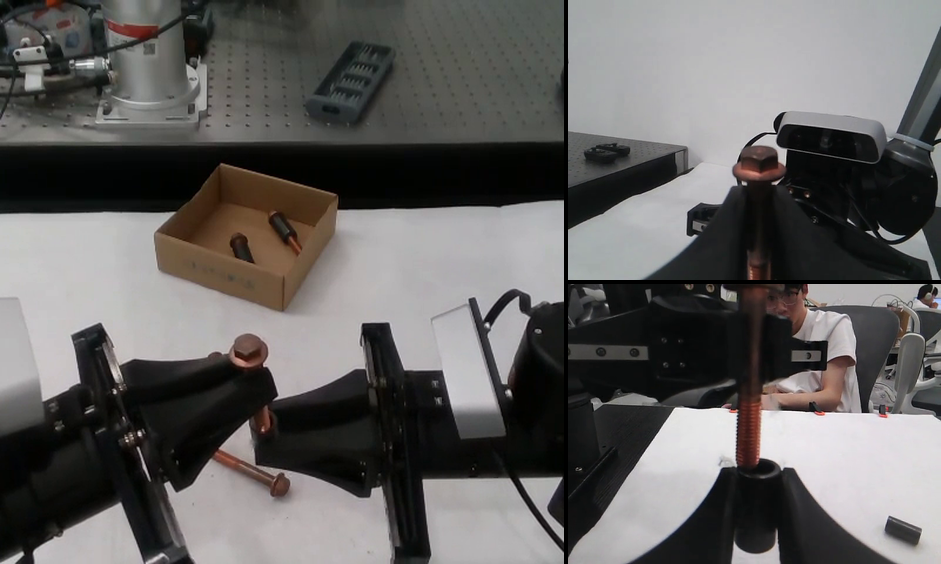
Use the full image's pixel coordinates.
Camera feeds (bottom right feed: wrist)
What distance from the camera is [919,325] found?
64.22 inches

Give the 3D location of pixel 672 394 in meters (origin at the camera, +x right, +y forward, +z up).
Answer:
(-0.038, 0.128, 0.008)

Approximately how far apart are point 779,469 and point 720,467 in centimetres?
32.5

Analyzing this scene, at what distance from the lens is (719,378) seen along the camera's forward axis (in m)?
0.089

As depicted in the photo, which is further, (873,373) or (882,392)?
(882,392)

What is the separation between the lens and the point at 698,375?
0.343 ft

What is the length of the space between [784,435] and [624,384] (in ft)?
1.350

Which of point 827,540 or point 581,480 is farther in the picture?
point 581,480

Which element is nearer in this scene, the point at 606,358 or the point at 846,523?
the point at 606,358

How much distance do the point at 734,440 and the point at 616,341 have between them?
14.84 inches

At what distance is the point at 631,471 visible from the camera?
1.312 ft

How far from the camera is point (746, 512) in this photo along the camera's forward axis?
0.100m

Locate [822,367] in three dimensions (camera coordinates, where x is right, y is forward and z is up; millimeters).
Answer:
(42, 188, 29)

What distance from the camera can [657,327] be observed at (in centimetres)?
12.6

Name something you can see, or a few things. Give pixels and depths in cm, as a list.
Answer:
- spare sleeve (903,529): 29.8 cm
- short black sleeve (755,508): 9.9 cm

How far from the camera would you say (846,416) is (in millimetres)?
633

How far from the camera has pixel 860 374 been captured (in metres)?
1.139
